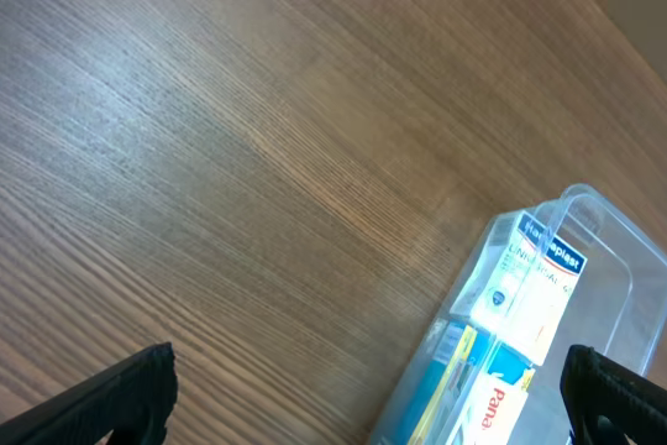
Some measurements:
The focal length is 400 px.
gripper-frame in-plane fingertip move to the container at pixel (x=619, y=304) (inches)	8.7 to the right, then 5.9 down
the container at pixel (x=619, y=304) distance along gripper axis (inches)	8.6
